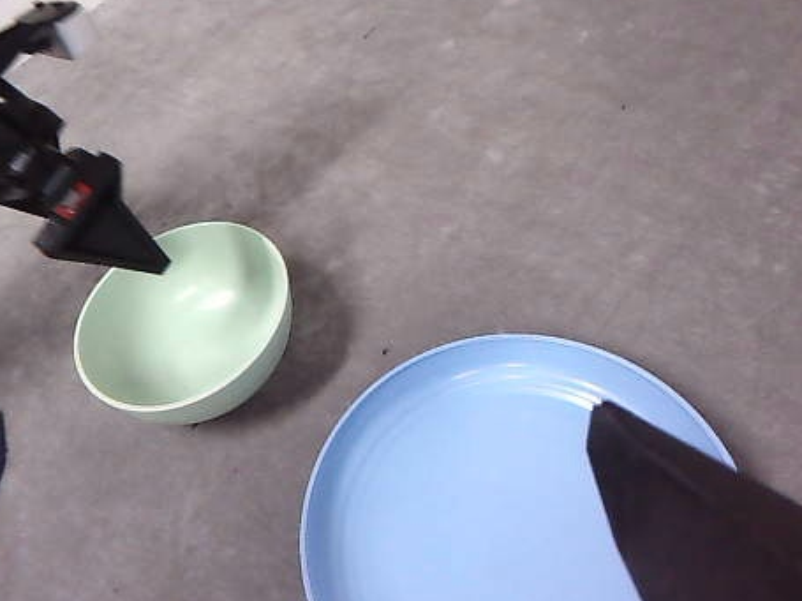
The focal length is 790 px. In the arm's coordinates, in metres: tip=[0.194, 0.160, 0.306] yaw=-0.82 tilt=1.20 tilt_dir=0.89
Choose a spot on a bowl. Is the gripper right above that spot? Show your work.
Bowl: at (178, 346)
Spot straight below the gripper: below the image
Error right in the image: about -0.172 m
Error up in the image: about 0.258 m
Image right, in the arm's axes = (cos(yaw), sin(yaw)) = (cos(-0.82), sin(-0.82)) = (0.682, -0.731)
Image up, in the arm's axes = (-sin(yaw), cos(yaw)) = (0.731, 0.682)
Move = error right * image right + error up * image up = -0.172 * (0.682, -0.731) + 0.258 * (0.731, 0.682) = (0.071, 0.302) m
Goal = tip + move = (0.194, 0.160) + (0.071, 0.302) = (0.265, 0.462) m
Length of the move = sqrt(0.071^2 + 0.302^2) = 0.310 m
Lined up (within 0.02 m)? 0.310 >= 0.02, so no
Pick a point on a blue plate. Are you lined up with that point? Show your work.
Blue plate: at (460, 545)
Spot straight below the gripper: below the image
Error right in the image: about -0.011 m
Error up in the image: about 0.106 m
Image right, in the arm's axes = (cos(yaw), sin(yaw)) = (cos(-0.82), sin(-0.82)) = (0.682, -0.731)
Image up, in the arm's axes = (-sin(yaw), cos(yaw)) = (0.731, 0.682)
Move = error right * image right + error up * image up = -0.011 * (0.682, -0.731) + 0.106 * (0.731, 0.682) = (0.070, 0.080) m
Goal = tip + move = (0.194, 0.160) + (0.070, 0.080) = (0.264, 0.240) m
Length of the move = sqrt(0.070^2 + 0.080^2) = 0.106 m
Lined up (within 0.02 m)? 0.106 >= 0.02, so no
